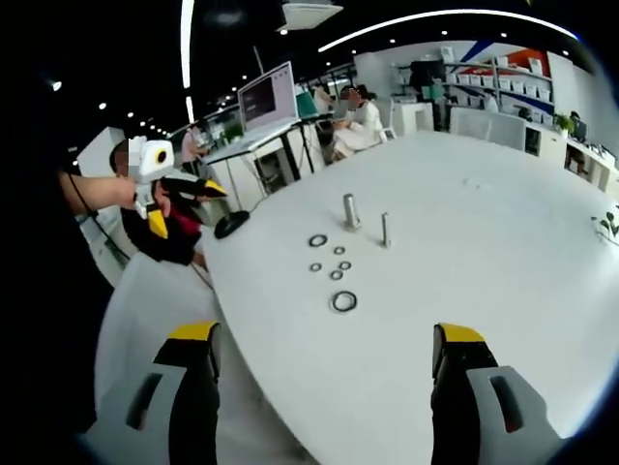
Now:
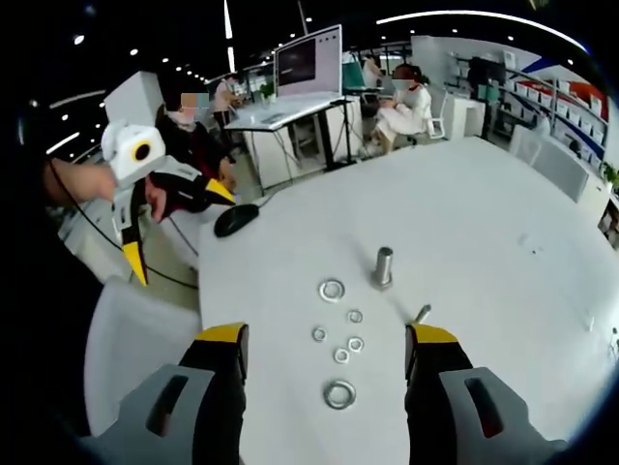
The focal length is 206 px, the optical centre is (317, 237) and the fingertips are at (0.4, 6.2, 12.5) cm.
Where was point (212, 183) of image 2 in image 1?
[210, 182]
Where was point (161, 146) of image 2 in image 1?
[172, 156]
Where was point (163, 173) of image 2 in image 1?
[172, 179]
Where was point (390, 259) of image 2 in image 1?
[352, 200]
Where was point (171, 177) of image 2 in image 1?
[178, 181]
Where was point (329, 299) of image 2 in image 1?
[318, 246]
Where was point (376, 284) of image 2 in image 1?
[350, 228]
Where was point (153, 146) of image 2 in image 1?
[168, 154]
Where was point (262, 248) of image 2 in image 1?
[258, 234]
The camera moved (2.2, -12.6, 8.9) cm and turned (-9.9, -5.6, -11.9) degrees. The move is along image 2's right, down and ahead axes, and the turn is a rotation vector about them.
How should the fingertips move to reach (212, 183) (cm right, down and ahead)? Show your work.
Match in image 1: (210, 182)
Lens distortion: too large to triangulate
Estimated depth ≈ 24.2 cm
Right of the camera ≈ -14.0 cm
Down from the camera ≈ -7.1 cm
Offset = (right, down, depth) - fingertips = (-14.0, -7.1, 24.2) - (0.4, 6.2, 12.5) = (-14.4, -13.3, 11.7) cm
Would closing now pinch that exact spot? no
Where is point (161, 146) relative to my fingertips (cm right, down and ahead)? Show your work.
Match in image 1: (172, 156)
Lens distortion: too large to triangulate
Estimated depth ≈ 18.1 cm
Right of the camera ≈ -19.3 cm
Down from the camera ≈ -11.2 cm
Offset = (right, down, depth) - fingertips = (-19.3, -11.2, 18.1) - (0.4, 6.2, 12.5) = (-19.7, -17.4, 5.6) cm
Would closing now pinch that exact spot? no
